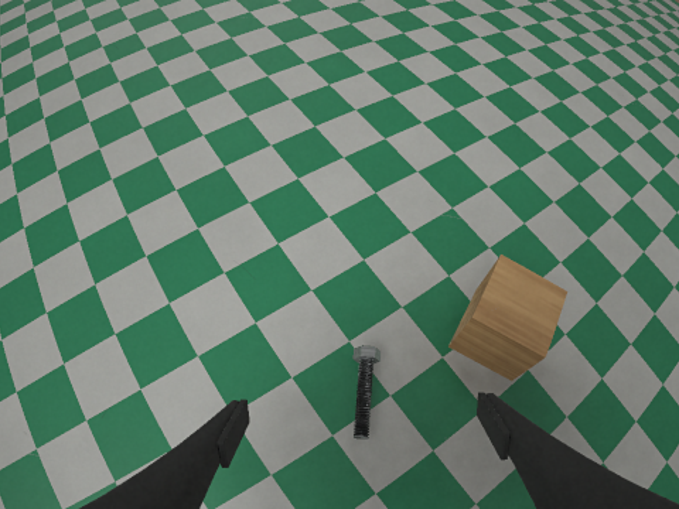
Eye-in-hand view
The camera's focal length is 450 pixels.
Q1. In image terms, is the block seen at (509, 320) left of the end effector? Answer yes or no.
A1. no

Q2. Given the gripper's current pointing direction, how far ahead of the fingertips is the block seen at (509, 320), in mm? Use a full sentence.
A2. Counting only the direction the gripper points, the block seen at (509, 320) is ahead of the jaw tips by 34 mm.

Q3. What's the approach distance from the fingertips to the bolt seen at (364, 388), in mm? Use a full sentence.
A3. The axial distance from the jaws to the bolt seen at (364, 388) is 38 mm.

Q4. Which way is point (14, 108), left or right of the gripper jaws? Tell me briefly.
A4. Relative to my fingers, point (14, 108) is on my left.

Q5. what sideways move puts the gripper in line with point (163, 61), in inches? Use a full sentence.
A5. In the left-right direction, point (163, 61) is displaced from the claw by 5.2 in left.

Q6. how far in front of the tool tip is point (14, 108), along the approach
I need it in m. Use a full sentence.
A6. Along where the gripper points, the separation between its tips and point (14, 108) is 0.127 m.

